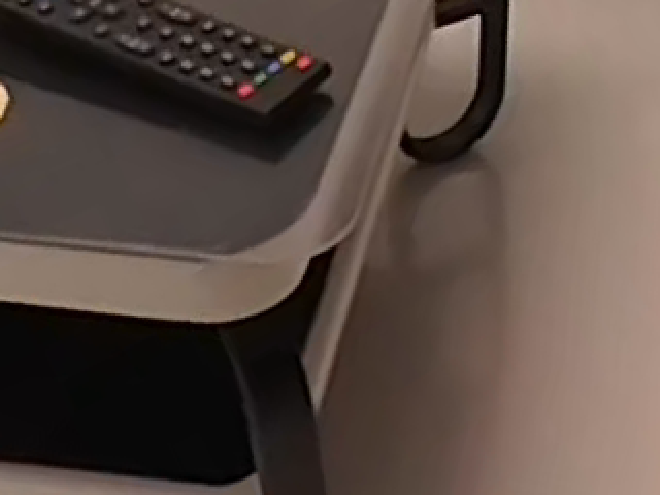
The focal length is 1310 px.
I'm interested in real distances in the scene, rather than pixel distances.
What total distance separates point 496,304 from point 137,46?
0.844 m

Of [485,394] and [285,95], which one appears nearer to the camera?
[285,95]

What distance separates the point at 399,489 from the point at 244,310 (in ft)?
2.964

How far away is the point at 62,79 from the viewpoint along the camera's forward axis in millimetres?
650

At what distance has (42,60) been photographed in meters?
0.648

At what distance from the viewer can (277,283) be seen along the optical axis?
58.3 centimetres

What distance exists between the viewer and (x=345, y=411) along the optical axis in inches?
54.95

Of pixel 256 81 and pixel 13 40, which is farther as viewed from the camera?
pixel 13 40

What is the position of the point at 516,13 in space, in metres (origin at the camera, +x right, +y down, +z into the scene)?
(0.298, -0.374, 2.073)

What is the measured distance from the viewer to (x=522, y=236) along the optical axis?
250.6 centimetres

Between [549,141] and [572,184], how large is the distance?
130 millimetres

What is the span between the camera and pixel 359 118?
1.988ft

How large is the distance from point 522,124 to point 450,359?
953 millimetres

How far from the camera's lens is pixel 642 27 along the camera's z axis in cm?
204.2

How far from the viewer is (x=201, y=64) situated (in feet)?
1.950

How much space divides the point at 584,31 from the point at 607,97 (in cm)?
16.2

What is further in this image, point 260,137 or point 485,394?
point 485,394

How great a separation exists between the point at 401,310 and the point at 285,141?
783mm

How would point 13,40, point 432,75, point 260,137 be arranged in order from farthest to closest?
point 432,75
point 13,40
point 260,137

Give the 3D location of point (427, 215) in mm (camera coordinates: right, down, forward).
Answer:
(98, -32, 1311)

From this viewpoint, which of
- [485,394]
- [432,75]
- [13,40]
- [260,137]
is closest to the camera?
[260,137]

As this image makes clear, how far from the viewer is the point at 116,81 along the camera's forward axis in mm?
618

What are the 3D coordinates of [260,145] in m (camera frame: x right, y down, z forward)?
(-0.030, -0.045, 0.581)
